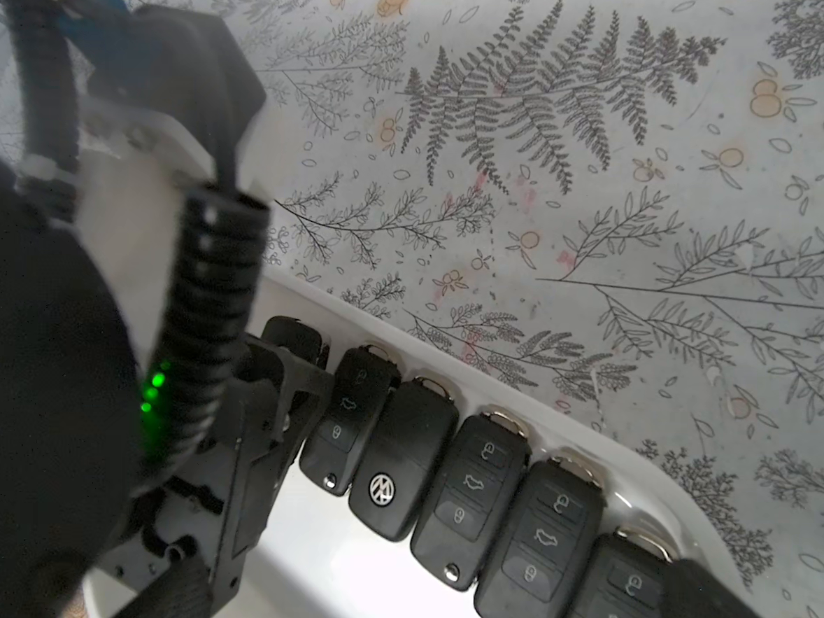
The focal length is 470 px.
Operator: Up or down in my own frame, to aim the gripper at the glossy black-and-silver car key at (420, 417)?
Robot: Down.
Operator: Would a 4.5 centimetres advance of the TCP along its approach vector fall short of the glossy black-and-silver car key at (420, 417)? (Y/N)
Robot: Y.
